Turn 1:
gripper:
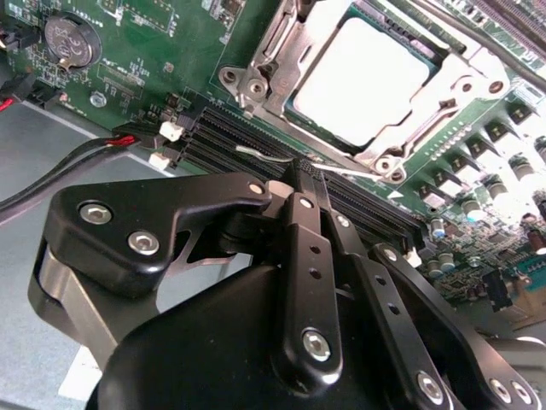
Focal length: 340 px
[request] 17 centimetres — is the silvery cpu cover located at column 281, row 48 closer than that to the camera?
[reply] Yes.
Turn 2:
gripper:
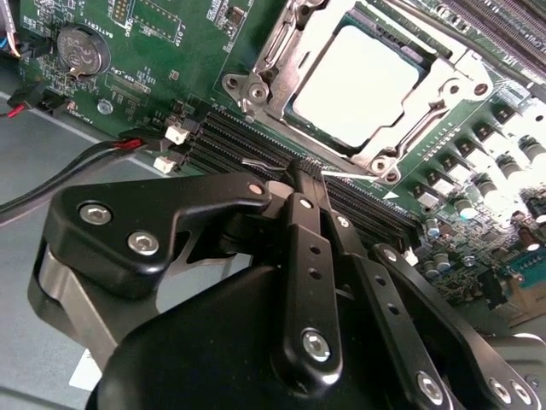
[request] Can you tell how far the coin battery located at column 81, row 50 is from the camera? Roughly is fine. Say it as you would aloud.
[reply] Fifteen centimetres.
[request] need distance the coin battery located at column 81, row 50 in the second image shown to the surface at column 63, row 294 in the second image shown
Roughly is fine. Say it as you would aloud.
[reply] Twelve centimetres.
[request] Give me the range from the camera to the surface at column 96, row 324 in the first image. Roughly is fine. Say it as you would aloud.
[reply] Six centimetres.
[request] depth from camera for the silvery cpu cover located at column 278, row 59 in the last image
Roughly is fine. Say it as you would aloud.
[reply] Fourteen centimetres.
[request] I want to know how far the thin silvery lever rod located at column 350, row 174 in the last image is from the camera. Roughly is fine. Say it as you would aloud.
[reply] Eighteen centimetres.
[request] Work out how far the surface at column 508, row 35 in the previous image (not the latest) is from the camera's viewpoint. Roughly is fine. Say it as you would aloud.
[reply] Twelve centimetres.
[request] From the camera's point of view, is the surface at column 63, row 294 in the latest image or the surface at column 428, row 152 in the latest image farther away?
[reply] The surface at column 428, row 152 in the latest image.
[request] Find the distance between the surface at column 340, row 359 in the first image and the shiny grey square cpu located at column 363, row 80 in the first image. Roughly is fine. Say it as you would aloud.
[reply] Eleven centimetres.
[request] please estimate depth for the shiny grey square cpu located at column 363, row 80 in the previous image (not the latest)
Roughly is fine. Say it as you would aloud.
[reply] Thirteen centimetres.
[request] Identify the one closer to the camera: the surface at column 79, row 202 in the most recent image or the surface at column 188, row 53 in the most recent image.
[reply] The surface at column 79, row 202 in the most recent image.
